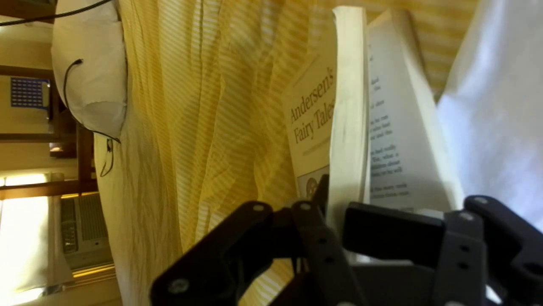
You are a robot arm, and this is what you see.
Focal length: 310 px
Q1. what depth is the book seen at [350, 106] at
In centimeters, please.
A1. around 14.2 centimeters

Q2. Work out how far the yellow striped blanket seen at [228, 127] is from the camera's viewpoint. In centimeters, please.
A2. around 36.9 centimeters

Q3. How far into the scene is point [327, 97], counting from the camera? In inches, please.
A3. around 6.9 inches

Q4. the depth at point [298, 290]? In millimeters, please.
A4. around 86 millimeters

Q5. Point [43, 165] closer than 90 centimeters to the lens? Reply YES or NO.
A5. NO

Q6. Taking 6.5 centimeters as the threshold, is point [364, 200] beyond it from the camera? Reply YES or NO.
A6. YES

